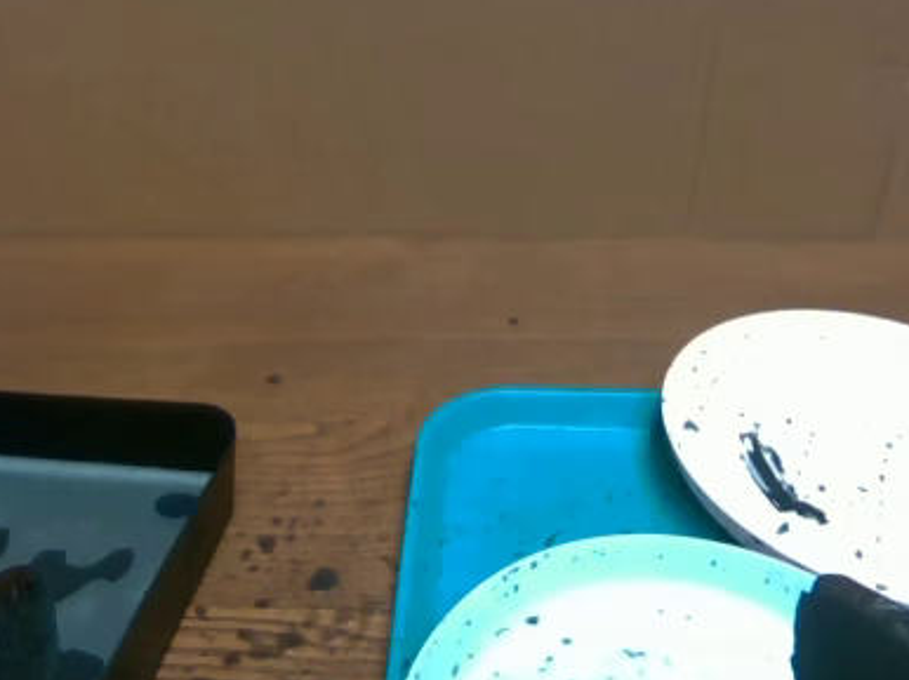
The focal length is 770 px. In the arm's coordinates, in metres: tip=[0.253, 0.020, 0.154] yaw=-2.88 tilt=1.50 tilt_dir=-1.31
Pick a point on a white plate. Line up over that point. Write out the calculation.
White plate: pixel (886, 457)
Where the gripper would land: below the image
Gap right in the image ≈ 0.210 m
Gap up in the image ≈ 0.209 m
Image right, in the arm's axes = (cos(yaw), sin(yaw)) = (cos(-2.88), sin(-2.88)) = (-0.966, -0.259)
Image up, in the arm's axes = (-sin(yaw), cos(yaw)) = (0.259, -0.966)
Move = gap right × image right + gap up × image up = 0.210 × (-0.966, -0.259) + 0.209 × (0.259, -0.966) = (-0.149, -0.256) m
Goal = tip + move = (0.253, 0.020) + (-0.149, -0.256) = (0.104, -0.236) m
Length of the move = √((-0.149)² + (-0.256)²) = 0.296 m
Lined up before moving (within 0.02 m)? 0.296 ≥ 0.02, so no
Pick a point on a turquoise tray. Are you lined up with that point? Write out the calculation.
Turquoise tray: pixel (547, 469)
Where the gripper would land: below the image
Gap right in the image ≈ 0.058 m
Gap up in the image ≈ 0.221 m
Image right, in the arm's axes = (cos(yaw), sin(yaw)) = (cos(-2.88), sin(-2.88)) = (-0.966, -0.259)
Image up, in the arm's axes = (-sin(yaw), cos(yaw)) = (0.259, -0.966)
Move = gap right × image right + gap up × image up = 0.058 × (-0.966, -0.259) + 0.221 × (0.259, -0.966) = (0.001, -0.229) m
Goal = tip + move = (0.253, 0.020) + (0.001, -0.229) = (0.254, -0.209) m
Length of the move = √(0.001² + (-0.229)²) = 0.229 m
Lined up (within 0.02 m)? 0.229 ≥ 0.02, so no
